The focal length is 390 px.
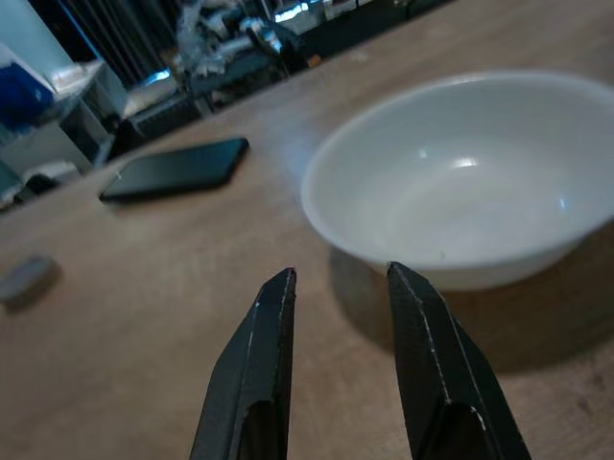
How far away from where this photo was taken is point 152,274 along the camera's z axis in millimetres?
290

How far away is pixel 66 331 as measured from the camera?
0.911ft

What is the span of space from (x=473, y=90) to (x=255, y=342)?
210mm

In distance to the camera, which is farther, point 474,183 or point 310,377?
point 474,183

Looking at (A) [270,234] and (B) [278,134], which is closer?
(A) [270,234]

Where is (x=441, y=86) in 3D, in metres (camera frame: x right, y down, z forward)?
(0.075, -0.086, 0.233)

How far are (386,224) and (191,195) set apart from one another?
0.200 m

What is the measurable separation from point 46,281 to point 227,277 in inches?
7.20

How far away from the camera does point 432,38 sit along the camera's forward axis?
0.424m

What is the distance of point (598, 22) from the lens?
328 millimetres

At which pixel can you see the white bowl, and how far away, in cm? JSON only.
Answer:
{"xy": [460, 182], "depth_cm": 23.0}

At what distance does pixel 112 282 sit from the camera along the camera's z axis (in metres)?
0.300

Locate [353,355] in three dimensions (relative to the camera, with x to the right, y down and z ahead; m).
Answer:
(0.018, 0.057, 0.185)

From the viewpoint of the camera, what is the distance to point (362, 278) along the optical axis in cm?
21.7

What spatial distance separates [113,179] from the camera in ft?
1.385

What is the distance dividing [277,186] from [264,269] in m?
0.089

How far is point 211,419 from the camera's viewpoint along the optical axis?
0.209ft

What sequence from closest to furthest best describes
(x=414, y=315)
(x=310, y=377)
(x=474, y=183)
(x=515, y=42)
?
(x=414, y=315), (x=310, y=377), (x=474, y=183), (x=515, y=42)
